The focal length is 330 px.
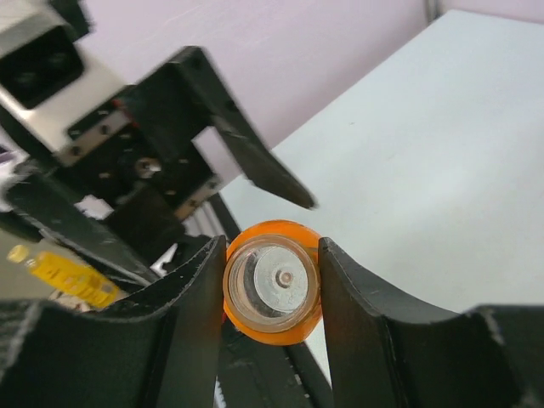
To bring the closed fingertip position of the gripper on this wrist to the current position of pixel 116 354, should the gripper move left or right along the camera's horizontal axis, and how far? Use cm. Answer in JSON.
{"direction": "left", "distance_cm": 2.3}

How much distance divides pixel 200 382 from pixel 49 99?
182mm

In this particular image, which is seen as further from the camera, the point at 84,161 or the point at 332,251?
the point at 84,161

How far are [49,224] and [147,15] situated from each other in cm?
55.4

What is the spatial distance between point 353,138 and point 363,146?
0.039 m

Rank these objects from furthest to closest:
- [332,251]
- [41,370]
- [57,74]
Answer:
[57,74]
[332,251]
[41,370]

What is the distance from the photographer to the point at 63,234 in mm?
175

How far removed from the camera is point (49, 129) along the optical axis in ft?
0.623

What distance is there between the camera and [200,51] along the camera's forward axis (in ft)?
0.666

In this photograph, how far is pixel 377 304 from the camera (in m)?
0.075

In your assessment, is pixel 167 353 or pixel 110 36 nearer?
pixel 167 353

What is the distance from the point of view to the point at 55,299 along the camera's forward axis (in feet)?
2.750

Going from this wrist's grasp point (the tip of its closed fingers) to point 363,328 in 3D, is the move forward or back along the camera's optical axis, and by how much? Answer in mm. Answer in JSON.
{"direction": "back", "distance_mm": 76}

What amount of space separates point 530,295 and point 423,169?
0.247 metres

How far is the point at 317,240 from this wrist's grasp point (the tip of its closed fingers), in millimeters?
21

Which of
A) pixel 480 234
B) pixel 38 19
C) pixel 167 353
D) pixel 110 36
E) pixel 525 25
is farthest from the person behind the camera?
pixel 525 25

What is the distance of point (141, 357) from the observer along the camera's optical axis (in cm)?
5.5

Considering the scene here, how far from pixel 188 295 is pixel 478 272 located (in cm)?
46.2

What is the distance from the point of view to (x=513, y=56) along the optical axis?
617mm

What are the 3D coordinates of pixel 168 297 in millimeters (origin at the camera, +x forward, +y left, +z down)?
(81, 26, 22)

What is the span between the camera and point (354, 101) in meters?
0.757

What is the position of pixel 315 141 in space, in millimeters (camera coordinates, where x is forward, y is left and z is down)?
(737, -89, -143)

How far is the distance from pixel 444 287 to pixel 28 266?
0.726 metres

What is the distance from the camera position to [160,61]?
0.639 m

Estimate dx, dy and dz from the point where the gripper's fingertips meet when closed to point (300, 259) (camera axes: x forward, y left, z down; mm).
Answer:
(-8, -12, 6)

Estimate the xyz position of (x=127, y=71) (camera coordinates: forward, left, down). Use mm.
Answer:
(624, 282, -254)
